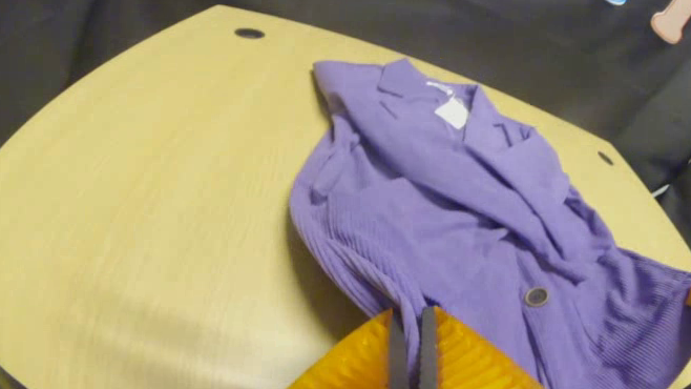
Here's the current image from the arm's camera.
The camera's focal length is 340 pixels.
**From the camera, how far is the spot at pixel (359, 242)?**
Approx. 25.8 centimeters

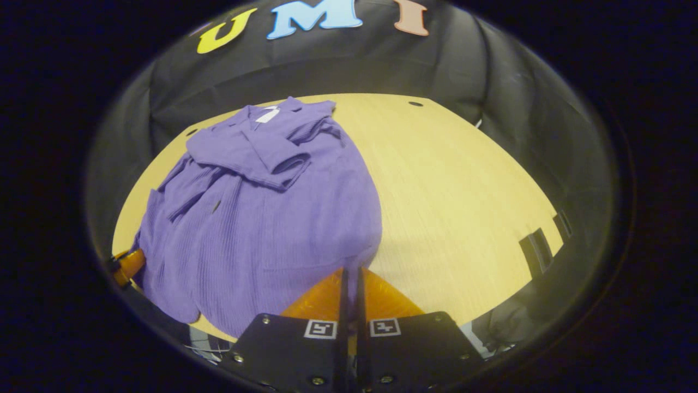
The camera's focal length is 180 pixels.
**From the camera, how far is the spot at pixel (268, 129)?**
Approx. 31.6 centimeters

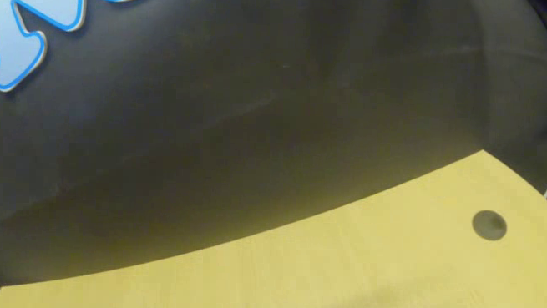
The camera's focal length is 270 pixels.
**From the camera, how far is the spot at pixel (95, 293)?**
Approx. 28.5 centimeters

